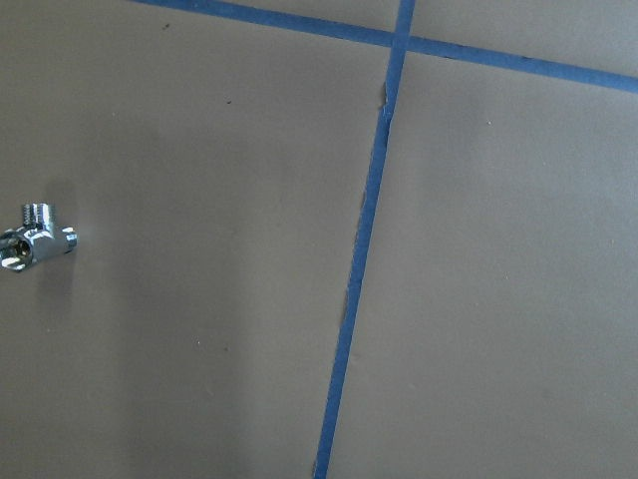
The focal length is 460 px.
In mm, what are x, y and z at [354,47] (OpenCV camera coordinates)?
(24, -132, 319)

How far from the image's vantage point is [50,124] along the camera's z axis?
12.64 inches

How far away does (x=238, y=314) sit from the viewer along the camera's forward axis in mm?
340

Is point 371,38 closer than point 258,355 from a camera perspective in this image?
Yes

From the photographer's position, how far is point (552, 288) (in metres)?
0.342

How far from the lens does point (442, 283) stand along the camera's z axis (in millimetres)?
340

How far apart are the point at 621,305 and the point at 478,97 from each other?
19.0 cm

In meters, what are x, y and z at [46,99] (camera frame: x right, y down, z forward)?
(-0.190, -0.096, 0.319)

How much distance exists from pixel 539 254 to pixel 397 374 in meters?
0.138

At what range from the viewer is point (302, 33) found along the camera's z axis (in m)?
0.317

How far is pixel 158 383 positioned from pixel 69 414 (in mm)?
72

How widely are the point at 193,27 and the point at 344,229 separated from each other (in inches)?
6.83

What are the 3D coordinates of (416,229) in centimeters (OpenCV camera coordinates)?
(7.0, -0.7, 33.5)

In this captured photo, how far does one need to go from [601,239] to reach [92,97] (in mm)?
379

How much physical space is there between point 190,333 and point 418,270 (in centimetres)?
17.4

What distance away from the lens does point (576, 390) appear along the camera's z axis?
0.351 m

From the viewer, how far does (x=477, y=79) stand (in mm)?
323

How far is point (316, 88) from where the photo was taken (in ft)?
1.055

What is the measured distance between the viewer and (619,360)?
34.9 centimetres

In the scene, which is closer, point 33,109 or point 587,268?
point 33,109

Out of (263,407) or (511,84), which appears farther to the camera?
(263,407)
